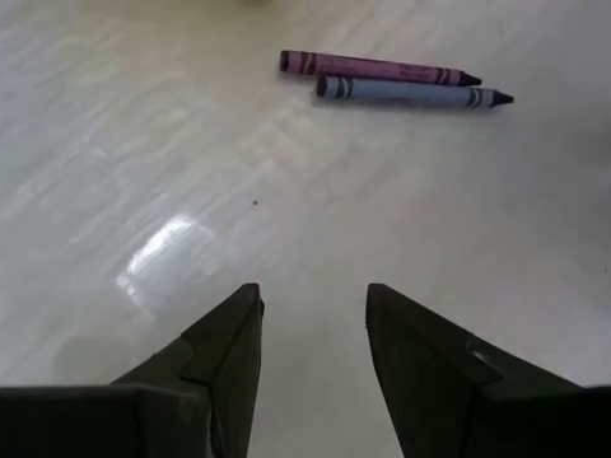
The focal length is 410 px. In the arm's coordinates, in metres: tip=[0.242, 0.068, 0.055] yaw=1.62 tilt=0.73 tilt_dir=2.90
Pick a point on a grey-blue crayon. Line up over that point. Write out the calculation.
Grey-blue crayon: pixel (364, 89)
Spot straight below the gripper: (273, 325)
Gap right in the picture ≈ 0.034 m
Gap up in the picture ≈ 0.095 m
Picture right, in the arm's axes = (cos(yaw), sin(yaw)) = (cos(1.62), sin(1.62)) = (-0.049, 0.999)
Picture up, in the arm's axes = (-sin(yaw), cos(yaw)) = (-0.999, -0.049)
Move = gap right × picture right + gap up × picture up = 0.034 × (-0.049, 0.999) + 0.095 × (-0.999, -0.049) = (-0.097, 0.029) m
Goal = tip + move = (0.242, 0.068) + (-0.097, 0.029) = (0.145, 0.097) m
Distance to move = √((-0.097)² + 0.029²) = 0.101 m
Already lined up (within 0.02 m)? 0.101 ≥ 0.02, so no
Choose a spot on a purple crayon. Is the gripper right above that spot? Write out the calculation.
Purple crayon: pixel (302, 62)
Spot straight below the gripper: (273, 325)
Gap right in the picture ≈ 0.007 m
Gap up in the picture ≈ 0.105 m
Picture right, in the arm's axes = (cos(yaw), sin(yaw)) = (cos(1.62), sin(1.62)) = (-0.049, 0.999)
Picture up, in the arm's axes = (-sin(yaw), cos(yaw)) = (-0.999, -0.049)
Move = gap right × picture right + gap up × picture up = 0.007 × (-0.049, 0.999) + 0.105 × (-0.999, -0.049) = (-0.105, 0.002) m
Goal = tip + move = (0.242, 0.068) + (-0.105, 0.002) = (0.137, 0.070) m
Distance to move = √((-0.105)² + 0.002²) = 0.105 m
Lined up (within 0.02 m)? 0.105 ≥ 0.02, so no
